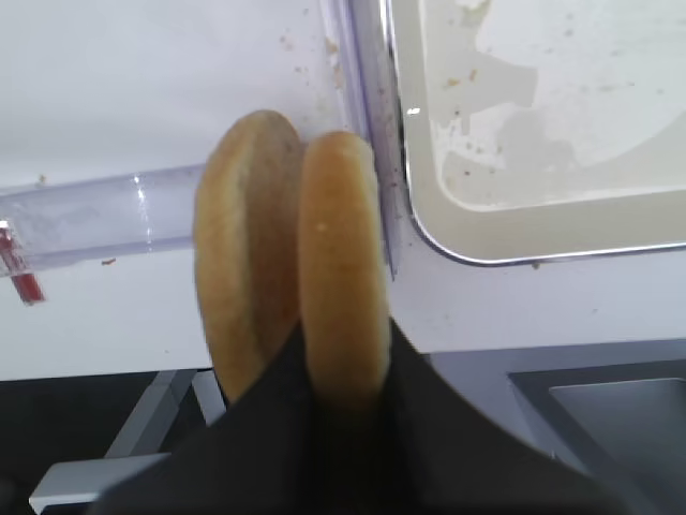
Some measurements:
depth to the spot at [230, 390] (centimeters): 13.1
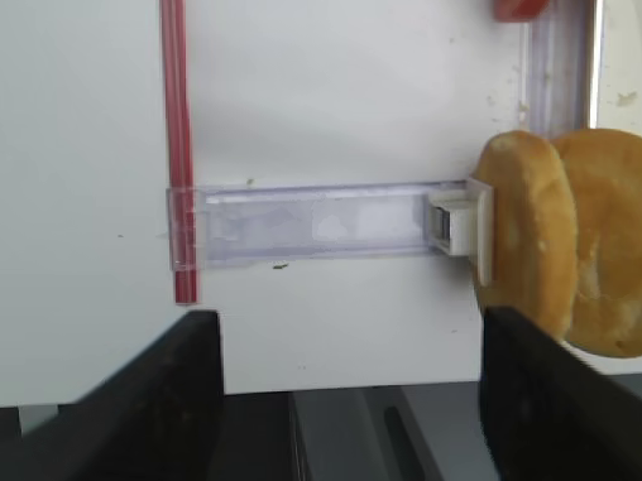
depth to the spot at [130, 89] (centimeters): 27.9
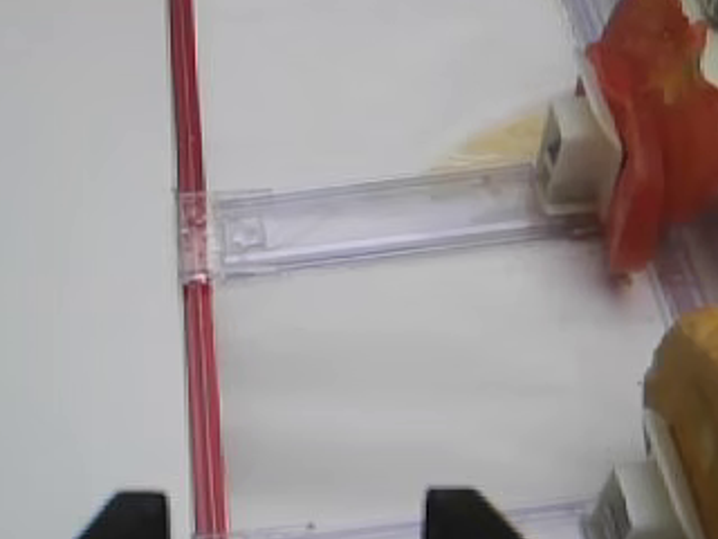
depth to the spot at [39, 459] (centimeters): 35.6
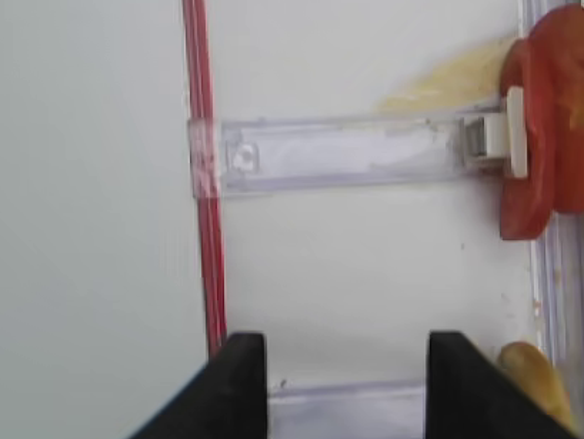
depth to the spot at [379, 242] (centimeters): 34.6
